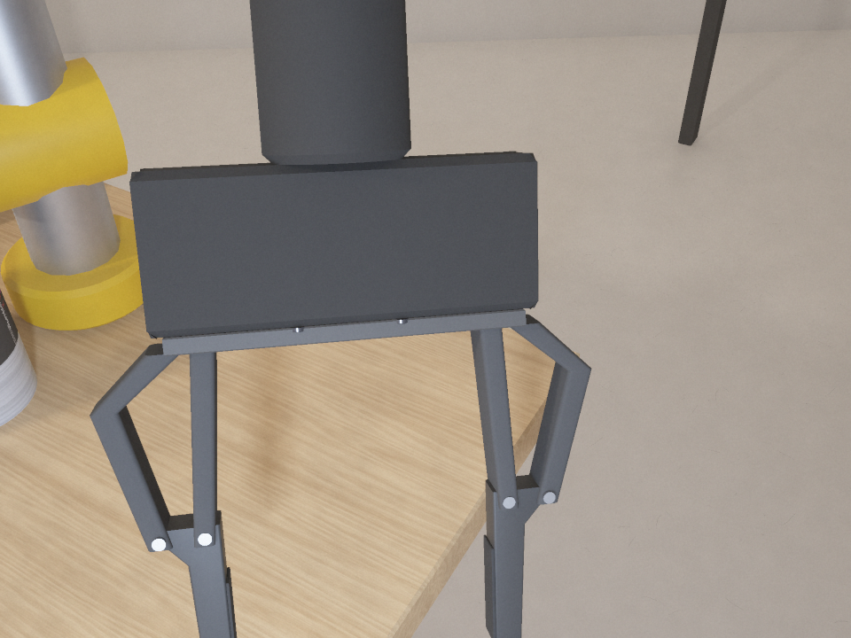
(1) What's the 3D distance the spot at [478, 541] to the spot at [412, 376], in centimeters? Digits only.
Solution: 94.0
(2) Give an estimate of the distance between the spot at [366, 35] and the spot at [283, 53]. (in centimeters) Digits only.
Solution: 2.5
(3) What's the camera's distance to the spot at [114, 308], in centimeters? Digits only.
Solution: 60.0
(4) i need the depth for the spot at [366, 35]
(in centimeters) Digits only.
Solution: 25.1
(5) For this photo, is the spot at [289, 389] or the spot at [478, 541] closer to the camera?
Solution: spot at [289, 389]
